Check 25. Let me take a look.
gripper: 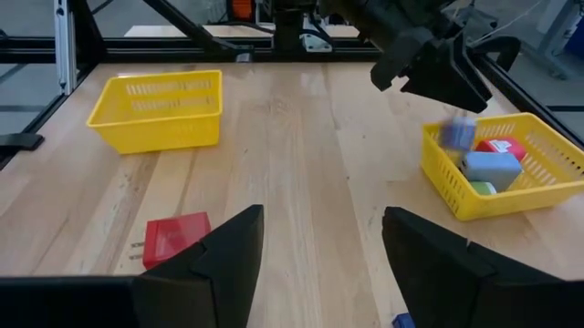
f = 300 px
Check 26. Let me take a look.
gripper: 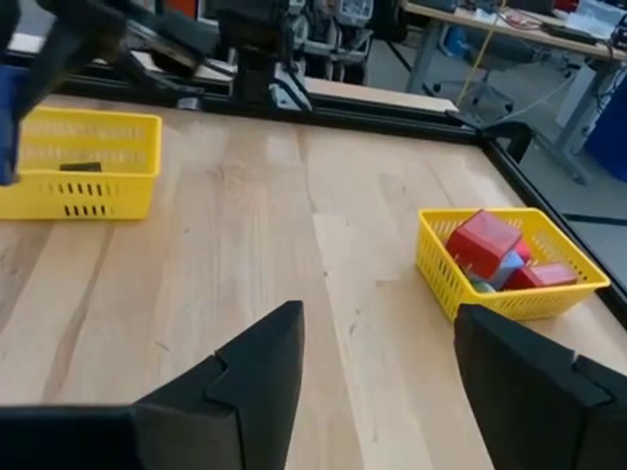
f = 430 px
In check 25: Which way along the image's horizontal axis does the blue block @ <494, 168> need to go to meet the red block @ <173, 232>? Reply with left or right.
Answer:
left
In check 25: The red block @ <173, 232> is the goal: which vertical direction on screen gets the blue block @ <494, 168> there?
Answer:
down
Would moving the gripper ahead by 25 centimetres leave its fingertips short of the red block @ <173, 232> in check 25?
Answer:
nope
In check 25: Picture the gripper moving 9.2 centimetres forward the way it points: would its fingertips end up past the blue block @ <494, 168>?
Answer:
nope
